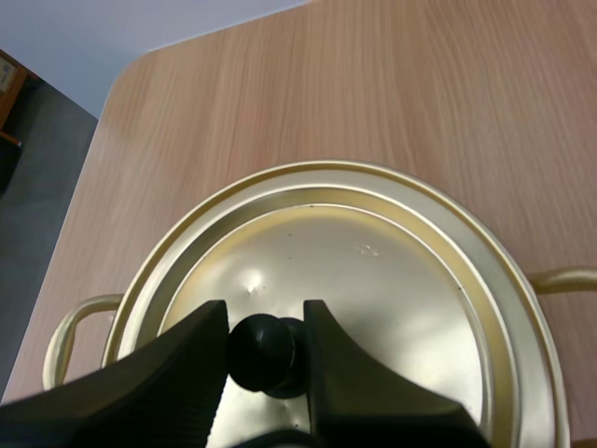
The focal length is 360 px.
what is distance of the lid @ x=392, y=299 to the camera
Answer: That's 13.6 centimetres.
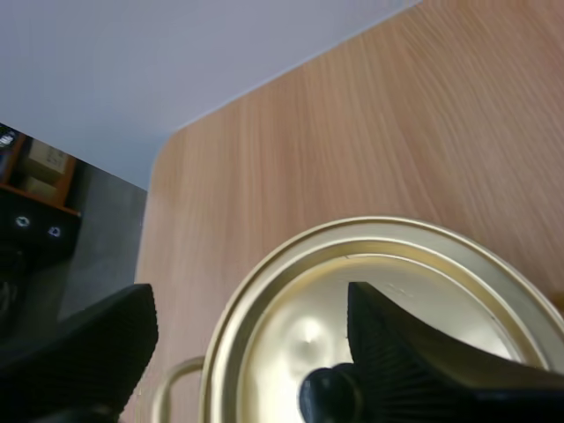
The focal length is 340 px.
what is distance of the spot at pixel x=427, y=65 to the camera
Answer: That's 28.0 centimetres.
